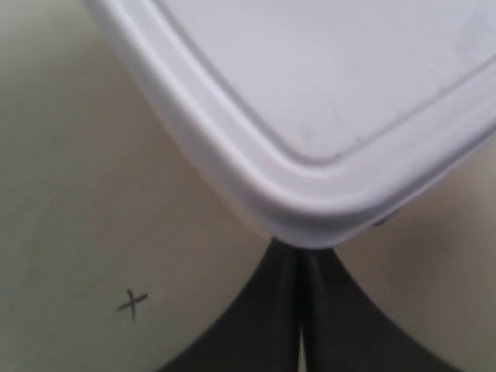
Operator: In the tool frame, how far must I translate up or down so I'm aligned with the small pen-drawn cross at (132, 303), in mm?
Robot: Down 27 millimetres
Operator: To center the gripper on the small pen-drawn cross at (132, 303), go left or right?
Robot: Left
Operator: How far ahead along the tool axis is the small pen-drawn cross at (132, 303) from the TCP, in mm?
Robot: Around 19 millimetres
